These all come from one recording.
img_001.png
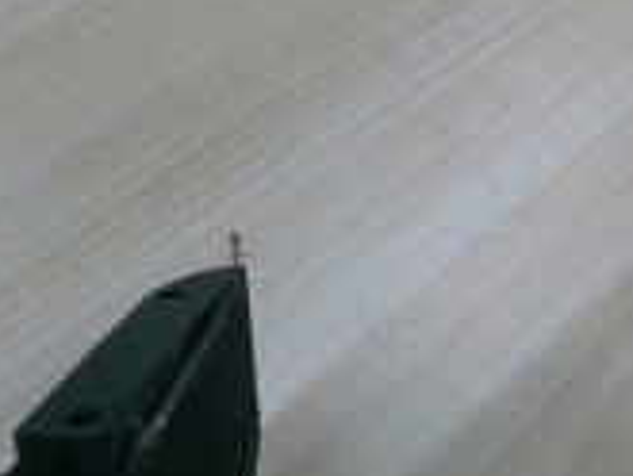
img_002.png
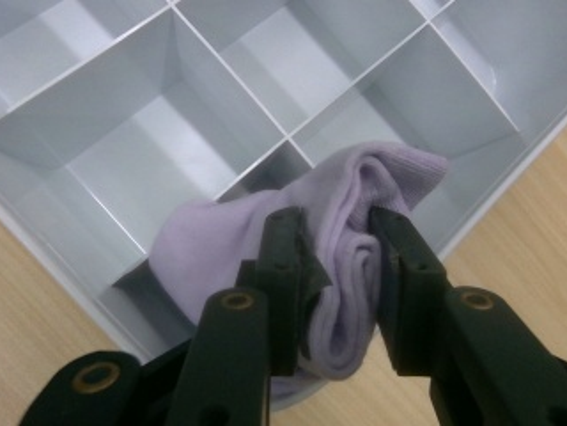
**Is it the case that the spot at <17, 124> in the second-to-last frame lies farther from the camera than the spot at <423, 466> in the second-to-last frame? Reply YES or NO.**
YES

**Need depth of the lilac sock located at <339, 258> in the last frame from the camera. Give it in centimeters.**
About 8.8 centimeters from the camera.

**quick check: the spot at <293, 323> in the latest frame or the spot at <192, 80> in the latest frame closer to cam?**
The spot at <293, 323> in the latest frame, it seems.

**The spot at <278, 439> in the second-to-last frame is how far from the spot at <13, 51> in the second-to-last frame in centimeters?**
roughly 8.3 centimeters

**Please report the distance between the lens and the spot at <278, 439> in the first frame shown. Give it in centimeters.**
It's roughly 12.1 centimeters from the lens.

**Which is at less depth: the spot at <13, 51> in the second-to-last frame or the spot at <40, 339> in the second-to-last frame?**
The spot at <40, 339> in the second-to-last frame sits closer.

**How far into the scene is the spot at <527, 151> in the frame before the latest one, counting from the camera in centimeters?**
Its depth is about 14.1 centimeters.

